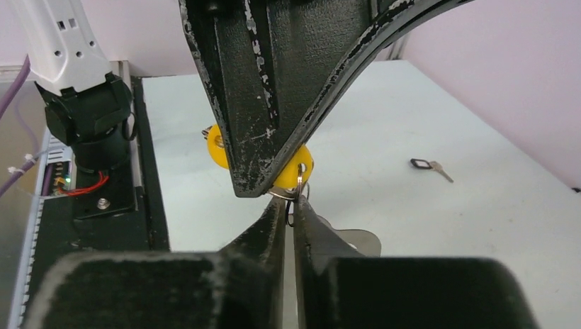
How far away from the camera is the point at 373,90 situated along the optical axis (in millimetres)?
724

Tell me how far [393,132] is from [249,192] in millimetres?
543

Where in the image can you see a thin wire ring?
(300,180)

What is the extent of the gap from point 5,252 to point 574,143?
892mm

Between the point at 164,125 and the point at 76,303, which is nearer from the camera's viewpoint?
the point at 76,303

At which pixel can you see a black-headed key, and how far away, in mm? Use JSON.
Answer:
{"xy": [427, 166], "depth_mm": 551}

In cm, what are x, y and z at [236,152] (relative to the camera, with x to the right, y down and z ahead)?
(-2.2, -0.5, 12.3)

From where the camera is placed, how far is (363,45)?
0.089 m

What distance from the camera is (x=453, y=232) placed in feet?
1.497

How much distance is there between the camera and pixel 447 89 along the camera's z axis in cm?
78.5

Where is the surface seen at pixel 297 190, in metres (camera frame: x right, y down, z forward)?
(0.003, 0.011, 0.129)

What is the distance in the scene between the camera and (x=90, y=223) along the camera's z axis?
37.5 cm

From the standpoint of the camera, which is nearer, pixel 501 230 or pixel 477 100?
pixel 501 230

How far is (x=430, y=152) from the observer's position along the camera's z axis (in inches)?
23.12

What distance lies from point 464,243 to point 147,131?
1.748 feet

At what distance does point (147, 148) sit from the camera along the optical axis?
489mm

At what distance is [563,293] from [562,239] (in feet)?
0.356

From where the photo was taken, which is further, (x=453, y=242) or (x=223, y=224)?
(x=453, y=242)

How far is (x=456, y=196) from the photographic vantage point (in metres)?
0.511
